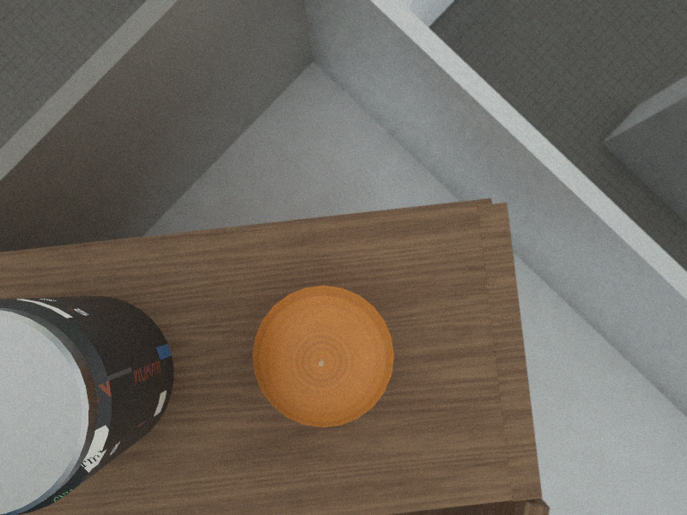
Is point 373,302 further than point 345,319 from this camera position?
Yes

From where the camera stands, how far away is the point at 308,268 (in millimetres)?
447

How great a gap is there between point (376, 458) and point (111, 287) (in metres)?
0.18

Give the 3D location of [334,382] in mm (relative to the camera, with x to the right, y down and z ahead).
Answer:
(-4, 61, 378)

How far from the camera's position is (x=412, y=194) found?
3.998 ft

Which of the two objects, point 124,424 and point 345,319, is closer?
point 124,424

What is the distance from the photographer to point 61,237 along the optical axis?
91.9 cm

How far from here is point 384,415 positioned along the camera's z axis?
1.457 ft

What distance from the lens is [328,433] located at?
1.456ft

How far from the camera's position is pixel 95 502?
1.451ft

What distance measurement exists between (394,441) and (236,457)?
0.09 meters

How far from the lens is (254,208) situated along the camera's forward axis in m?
1.22

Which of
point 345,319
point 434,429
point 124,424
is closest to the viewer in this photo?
point 124,424

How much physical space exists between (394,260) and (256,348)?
0.330ft

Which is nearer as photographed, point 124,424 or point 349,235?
point 124,424

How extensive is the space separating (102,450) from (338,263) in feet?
0.58

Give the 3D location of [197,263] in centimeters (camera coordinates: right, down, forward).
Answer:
(-8.5, 0.3, 44.8)

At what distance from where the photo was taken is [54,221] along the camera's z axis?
2.828 ft

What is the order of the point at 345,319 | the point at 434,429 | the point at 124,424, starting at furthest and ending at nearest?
the point at 434,429 → the point at 345,319 → the point at 124,424

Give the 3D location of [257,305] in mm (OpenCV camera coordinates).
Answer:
(-50, 28, 447)

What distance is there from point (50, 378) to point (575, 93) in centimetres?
206.7

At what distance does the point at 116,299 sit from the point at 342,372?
5.71 inches

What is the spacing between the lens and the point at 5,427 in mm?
301
